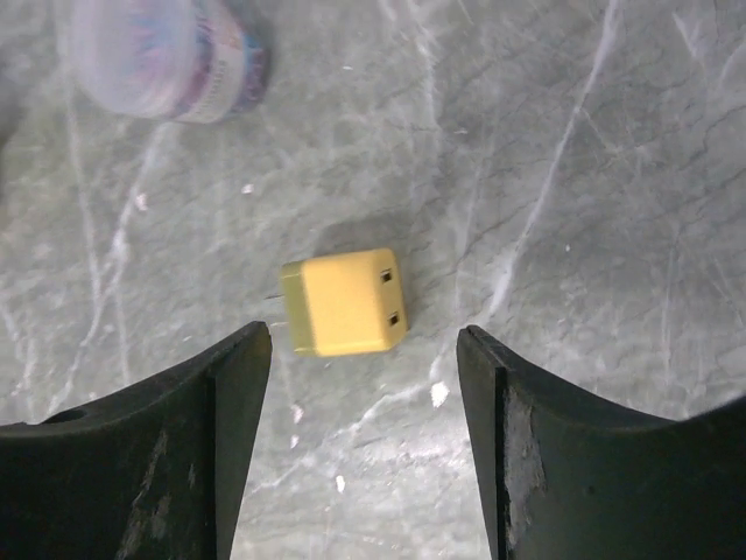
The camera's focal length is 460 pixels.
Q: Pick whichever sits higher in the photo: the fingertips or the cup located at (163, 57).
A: The cup located at (163, 57)
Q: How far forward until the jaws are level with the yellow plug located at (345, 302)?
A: Approximately 2.5 cm
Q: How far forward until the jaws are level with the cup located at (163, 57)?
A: Approximately 9.0 cm
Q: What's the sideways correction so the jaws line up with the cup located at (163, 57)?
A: 7.9 cm left
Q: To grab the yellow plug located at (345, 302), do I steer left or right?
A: Left
